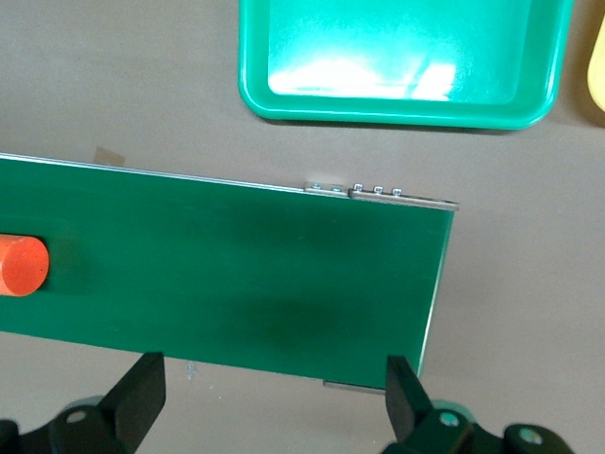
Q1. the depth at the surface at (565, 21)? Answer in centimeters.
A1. 27.9

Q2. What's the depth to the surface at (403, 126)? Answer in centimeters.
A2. 32.8

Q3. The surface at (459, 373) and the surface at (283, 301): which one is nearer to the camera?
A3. surface at (283, 301)

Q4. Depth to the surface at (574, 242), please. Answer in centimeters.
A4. 33.5

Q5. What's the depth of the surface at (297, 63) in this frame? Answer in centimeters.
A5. 32.4

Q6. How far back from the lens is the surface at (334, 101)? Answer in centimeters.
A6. 32.0

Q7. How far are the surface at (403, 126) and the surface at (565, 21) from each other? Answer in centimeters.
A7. 13.6

